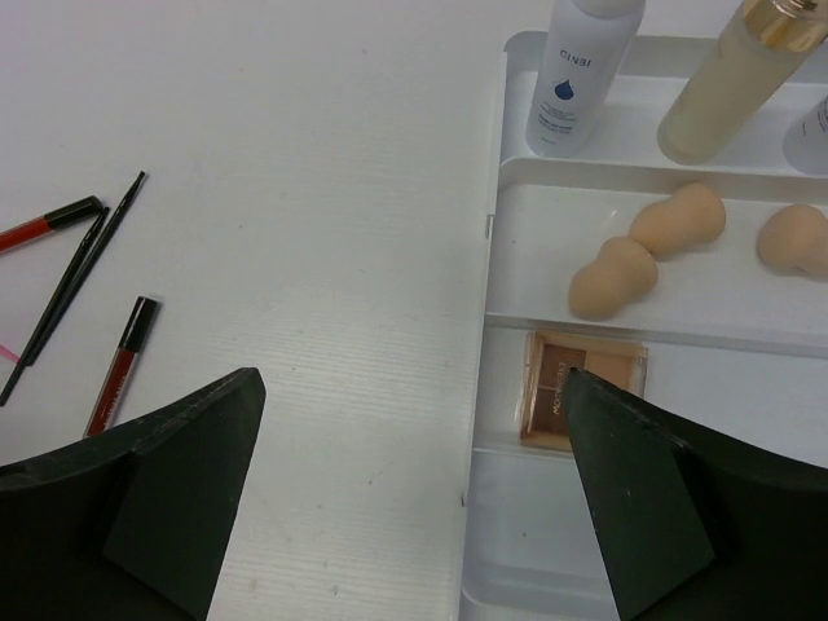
Input: gripper close to the tray at (496, 246): should it move right or left to back off?
a. left
b. right
Output: a.
Input: Relative to the gripper, is the palette at (608, 360) on the left side?
a. No
b. Yes
Output: a.
Input: To get the tray at (496, 246) onto the palette at (608, 360), is the required image direction down or up?
a. up
b. down
Output: b.
